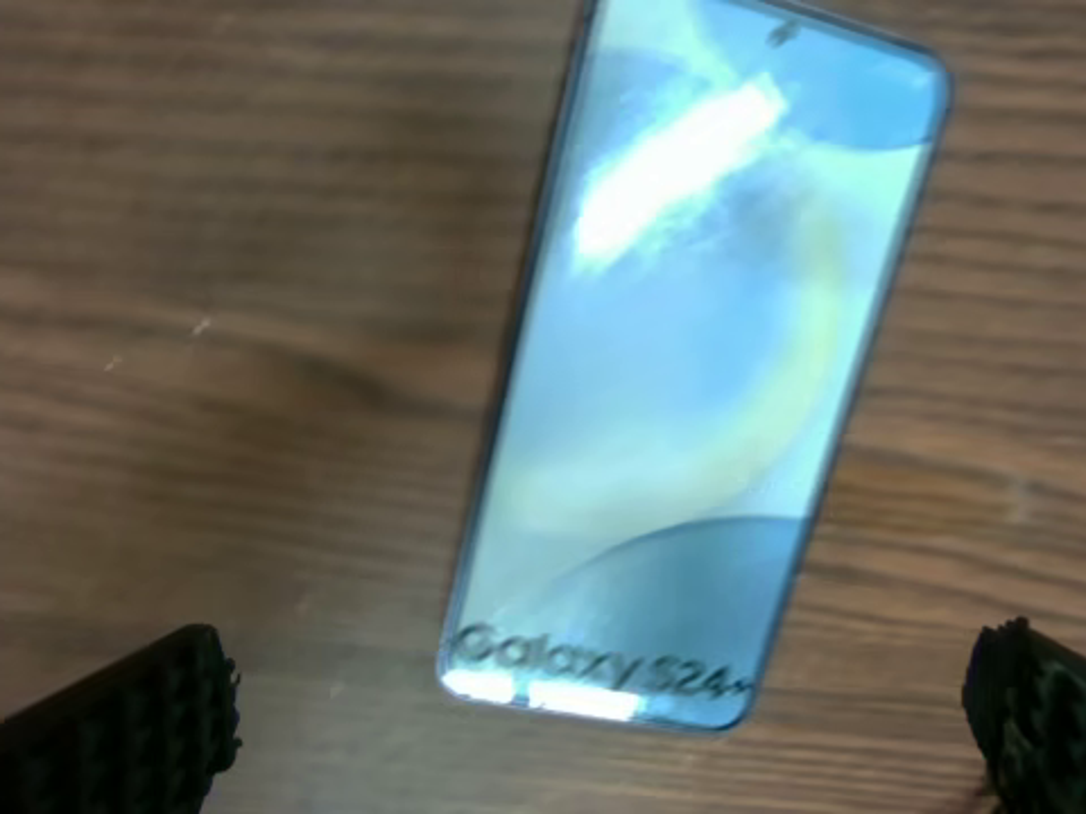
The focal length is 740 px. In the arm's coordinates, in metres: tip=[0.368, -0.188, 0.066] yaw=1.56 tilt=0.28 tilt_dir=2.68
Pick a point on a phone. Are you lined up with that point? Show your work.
Phone: pixel (752, 114)
Going straight down, the gripper lands at: (544, 502)
Gap right in the picture ≈ 0.040 m
Gap up in the picture ≈ 0.080 m
Picture right, in the arm's axes = (cos(yaw), sin(yaw)) = (cos(1.56), sin(1.56)) = (0.011, 1.000)
Picture up, in the arm's axes = (-sin(yaw), cos(yaw)) = (-1.000, 0.011)
Move = gap right * picture right + gap up * picture up = 0.040 * (0.011, 1.000) + 0.080 * (-1.000, 0.011) = (-0.080, 0.041) m
Target = tip + move = (0.368, -0.188) + (-0.080, 0.041) = (0.288, -0.147) m
Distance to move = sqrt((-0.080)^2 + 0.041^2) = 0.090 m
Lined up (within 0.02 m)? 0.090 >= 0.02, so no
